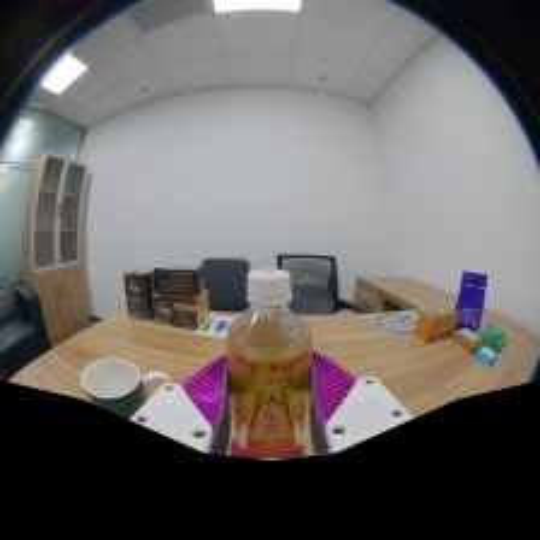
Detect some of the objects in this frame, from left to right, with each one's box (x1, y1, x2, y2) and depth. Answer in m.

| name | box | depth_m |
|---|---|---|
| black box | [123, 270, 152, 321] | 0.534 |
| black box | [152, 289, 207, 330] | 0.534 |
| black box | [154, 265, 202, 297] | 0.530 |
| purple basket | [183, 354, 229, 453] | 0.092 |
| black office chair | [202, 258, 251, 311] | 1.474 |
| black office chair | [277, 253, 364, 313] | 1.313 |
| purple basket | [311, 352, 357, 453] | 0.096 |
| wooden cabinet | [354, 277, 415, 313] | 1.112 |
| orange box | [415, 309, 458, 342] | 0.415 |

